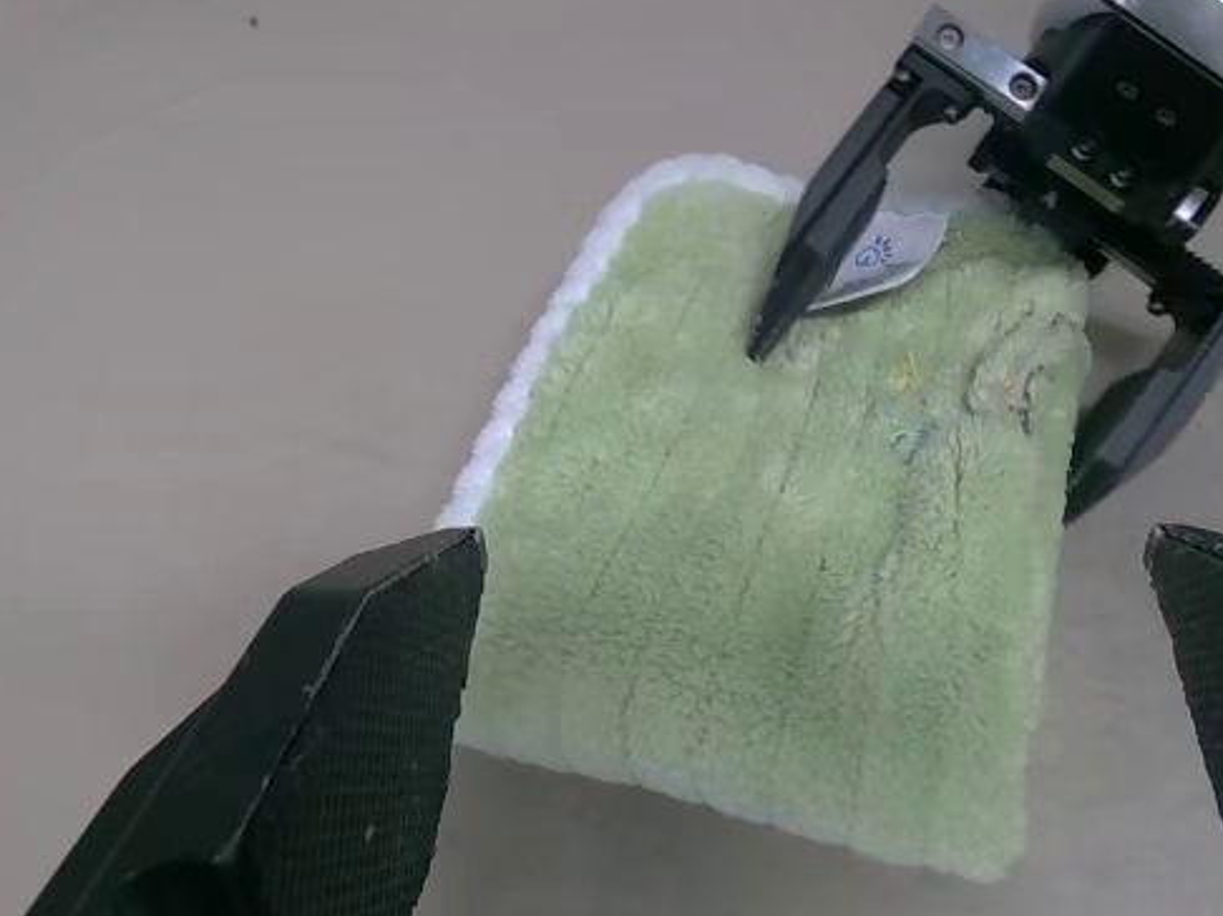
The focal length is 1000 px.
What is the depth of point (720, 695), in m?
0.167
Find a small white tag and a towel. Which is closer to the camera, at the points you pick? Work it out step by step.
Small white tag: pixel (899, 245), depth ≈ 22.0 cm
Towel: pixel (768, 600), depth ≈ 17.4 cm
Compare the depths: 17.4 < 22.0
Closer to the camera: towel
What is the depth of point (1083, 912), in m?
0.154
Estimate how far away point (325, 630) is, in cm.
7.1
